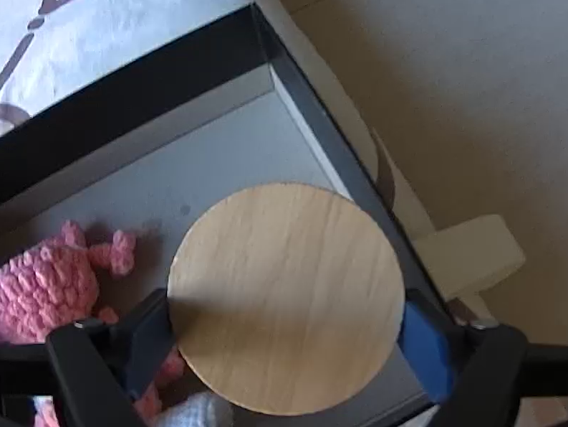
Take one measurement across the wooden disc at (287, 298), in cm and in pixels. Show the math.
Actual size ~ 5.7 cm
Edge pixels: (170, 313), (404, 284)
Apparent size = sqrt((404 - 170)**2 + (313 - 284)**2) = 236 px
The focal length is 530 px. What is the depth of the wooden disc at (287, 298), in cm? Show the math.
Depth = focal length * actual size / apparent size = 530 * 5.7 / 236 = 12.8 cm
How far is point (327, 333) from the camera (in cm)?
12.1
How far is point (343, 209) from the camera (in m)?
0.126
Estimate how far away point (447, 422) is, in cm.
6.3
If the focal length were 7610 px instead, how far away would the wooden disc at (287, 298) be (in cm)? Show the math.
Depth = focal length * actual size / apparent size = 7610 * 5.7 / 236 = 183.8 cm
